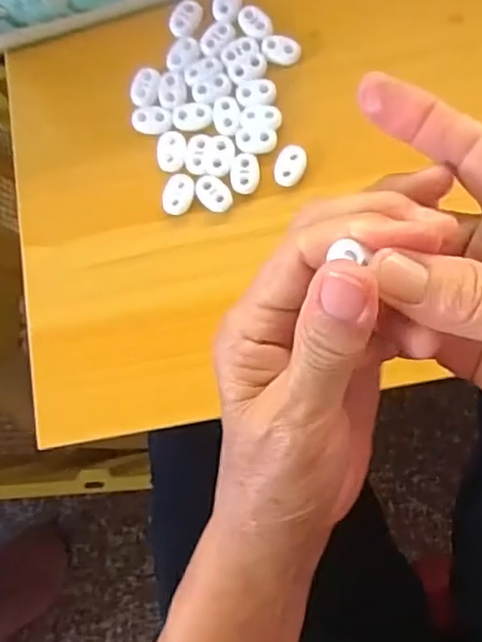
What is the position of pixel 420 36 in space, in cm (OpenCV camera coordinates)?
(10.4, -16.2, 33.5)

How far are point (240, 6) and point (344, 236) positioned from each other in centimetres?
22.6

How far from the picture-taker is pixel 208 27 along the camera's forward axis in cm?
35.7

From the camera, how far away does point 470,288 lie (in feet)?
0.572

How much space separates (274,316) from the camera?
0.207 metres

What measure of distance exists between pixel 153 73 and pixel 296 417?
0.244 metres

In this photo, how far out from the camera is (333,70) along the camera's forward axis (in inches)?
13.39

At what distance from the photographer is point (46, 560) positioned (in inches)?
34.39

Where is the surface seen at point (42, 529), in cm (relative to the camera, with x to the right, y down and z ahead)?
(-26.1, 28.9, 88.3)

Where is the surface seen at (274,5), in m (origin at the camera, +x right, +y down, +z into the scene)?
(0.023, -0.180, 0.352)

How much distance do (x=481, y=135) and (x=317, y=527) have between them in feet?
0.522

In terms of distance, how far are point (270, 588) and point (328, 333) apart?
0.392ft

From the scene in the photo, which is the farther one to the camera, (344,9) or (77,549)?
(77,549)

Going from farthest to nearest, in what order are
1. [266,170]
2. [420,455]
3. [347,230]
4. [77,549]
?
[77,549] > [420,455] > [266,170] > [347,230]

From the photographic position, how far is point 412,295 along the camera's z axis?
0.182 metres

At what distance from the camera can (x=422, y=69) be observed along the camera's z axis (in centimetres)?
33.4

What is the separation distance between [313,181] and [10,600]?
2.562 ft

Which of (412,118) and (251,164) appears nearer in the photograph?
(412,118)

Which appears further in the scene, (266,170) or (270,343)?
(266,170)

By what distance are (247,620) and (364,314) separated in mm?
145

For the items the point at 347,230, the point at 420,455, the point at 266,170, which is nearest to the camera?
the point at 347,230

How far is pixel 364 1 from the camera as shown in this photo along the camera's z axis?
34.2 cm

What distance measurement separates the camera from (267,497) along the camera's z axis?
21.3 cm
